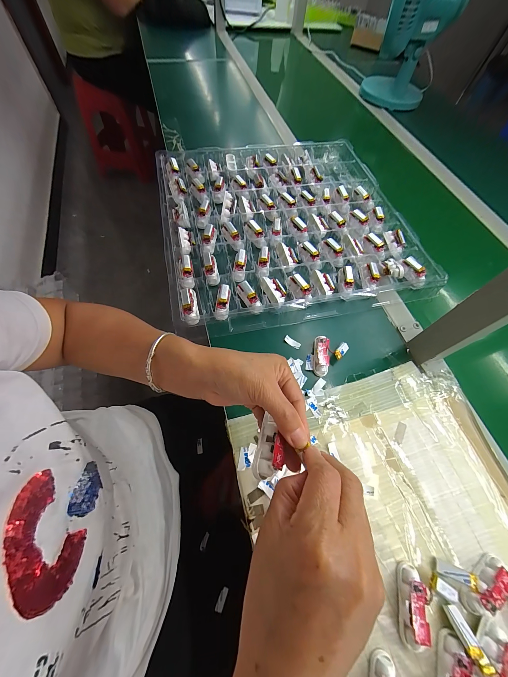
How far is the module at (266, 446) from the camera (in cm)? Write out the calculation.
Endpoints: (272, 417), (258, 480)
True size ≈ 5.6 cm
Apparent size = sqrt((272 - 258)^2 + (480 - 417)^2) = 65 px
Focal length ≈ 240 px
Depth = focal length * true size / apparent size = 240 * 5.6 / 65 = 20.7 cm
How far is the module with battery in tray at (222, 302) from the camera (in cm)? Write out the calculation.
Endpoints: (225, 284), (220, 320)
True size ≈ 5.7 cm
Apparent size = sqrt((225 - 220)^2 + (320 - 284)^2) = 36 px
Depth = focal length * true size / apparent size = 240 * 5.7 / 36 = 38.0 cm
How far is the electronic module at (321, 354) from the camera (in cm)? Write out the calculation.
Endpoints: (321, 335), (320, 377)
True size ≈ 6.2 cm
Apparent size = sqrt((321 - 320)^2 + (377 - 335)^2) = 42 px
Depth = focal length * true size / apparent size = 240 * 6.2 / 42 = 35.4 cm
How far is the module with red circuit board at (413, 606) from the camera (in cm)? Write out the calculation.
Endpoints: (411, 564), (415, 652)
True size ≈ 8.6 cm
Apparent size = sqrt((415 - 411)^2 + (652 - 564)^2) = 88 px
Depth = focal length * true size / apparent size = 240 * 8.6 / 88 = 23.5 cm
